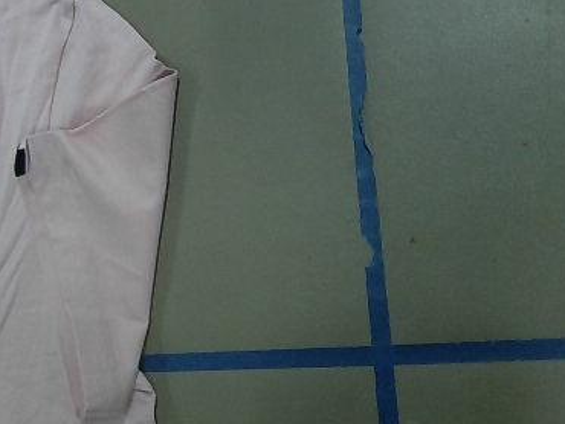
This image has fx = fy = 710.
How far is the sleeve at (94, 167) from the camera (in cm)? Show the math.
Physical size ≈ 22.3 cm
Endpoints: (67, 377), (115, 13)
Size in the image = √((115 − 67)² + (377 − 13)²) = 367 px
Depth = focal length × physical size / size in the image = 710 × 22.3 / 367 = 43.1 cm
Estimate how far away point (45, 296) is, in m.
0.426
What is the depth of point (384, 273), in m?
0.369
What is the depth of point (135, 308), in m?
0.401
